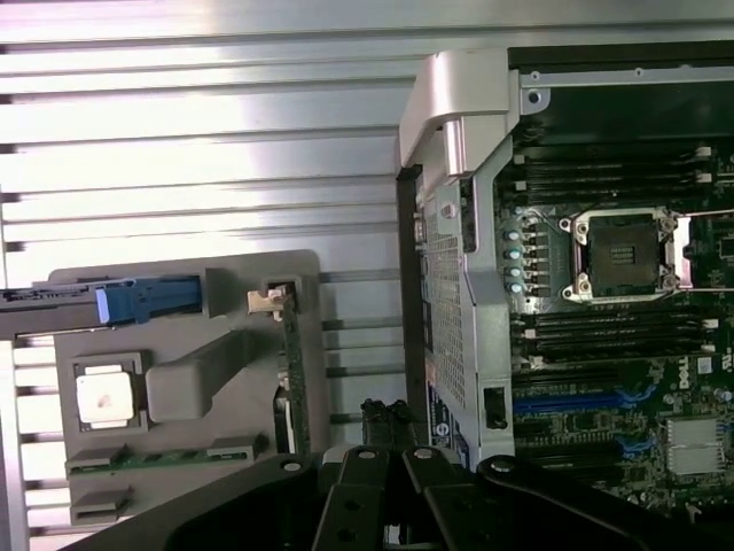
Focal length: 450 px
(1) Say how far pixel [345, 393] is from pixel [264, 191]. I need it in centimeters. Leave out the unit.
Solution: 18.2
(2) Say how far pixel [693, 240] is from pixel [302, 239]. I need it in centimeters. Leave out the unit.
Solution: 32.0
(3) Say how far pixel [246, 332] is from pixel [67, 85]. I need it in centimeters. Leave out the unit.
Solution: 25.0
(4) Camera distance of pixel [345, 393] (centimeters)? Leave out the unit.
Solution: 38.1
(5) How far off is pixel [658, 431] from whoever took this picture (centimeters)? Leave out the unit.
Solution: 36.8
